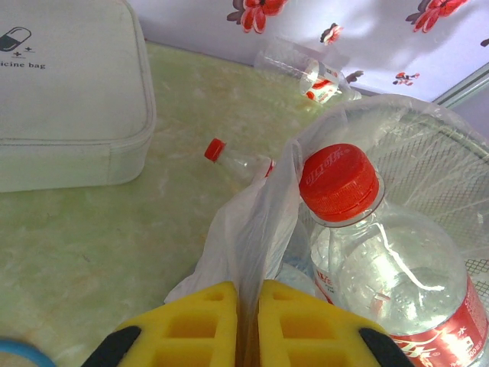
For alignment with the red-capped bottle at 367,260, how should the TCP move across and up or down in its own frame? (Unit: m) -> Right: 0.053 m / down: 0.022 m
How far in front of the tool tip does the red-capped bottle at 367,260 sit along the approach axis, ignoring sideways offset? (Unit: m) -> Approx. 0.031 m
